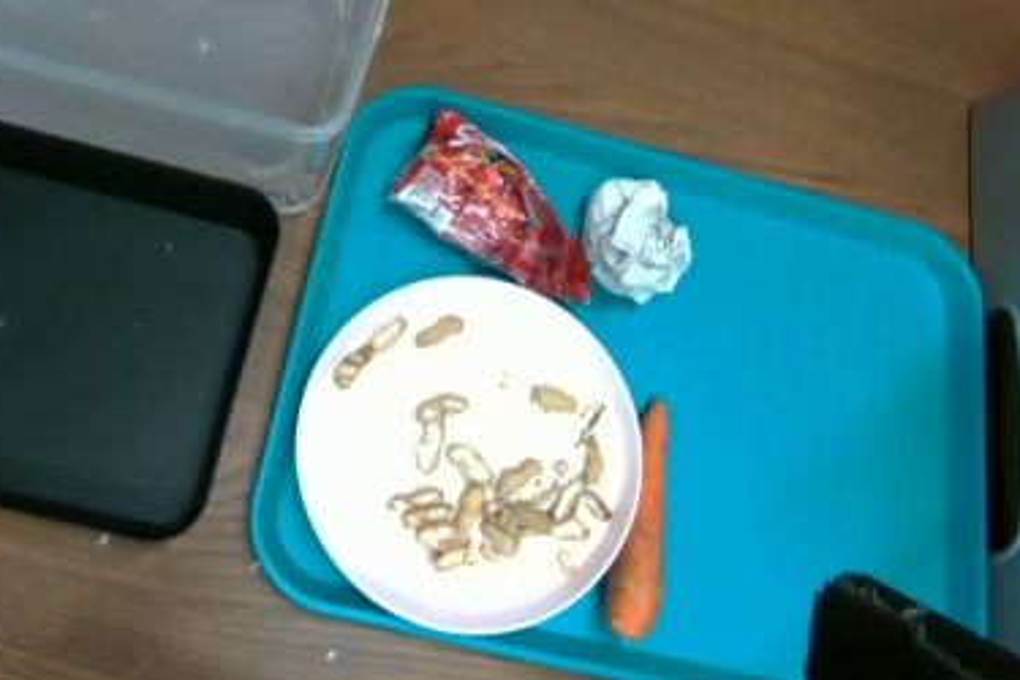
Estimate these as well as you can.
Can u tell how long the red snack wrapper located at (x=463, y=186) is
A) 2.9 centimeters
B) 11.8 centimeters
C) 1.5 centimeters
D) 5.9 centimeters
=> B)
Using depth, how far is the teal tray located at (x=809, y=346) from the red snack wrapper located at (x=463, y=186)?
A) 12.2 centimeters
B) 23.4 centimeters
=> B)
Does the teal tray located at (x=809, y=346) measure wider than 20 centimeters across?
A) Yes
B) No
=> A)
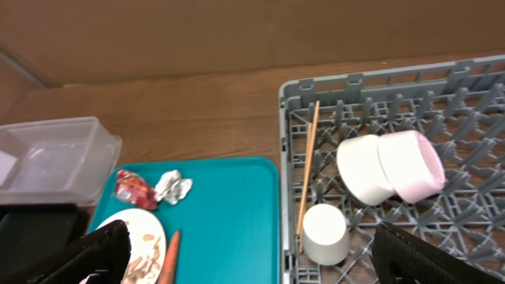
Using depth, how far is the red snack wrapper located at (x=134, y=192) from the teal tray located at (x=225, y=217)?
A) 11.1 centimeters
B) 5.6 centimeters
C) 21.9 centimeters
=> C)
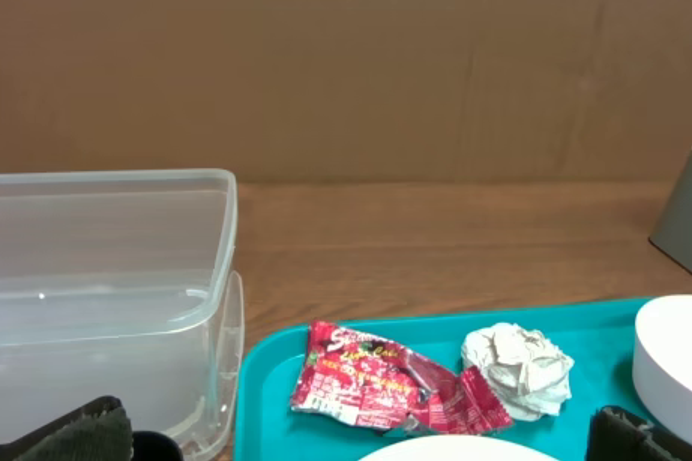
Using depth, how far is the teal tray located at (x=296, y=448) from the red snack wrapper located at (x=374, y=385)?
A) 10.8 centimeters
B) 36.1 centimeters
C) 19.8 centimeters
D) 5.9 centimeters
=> D)
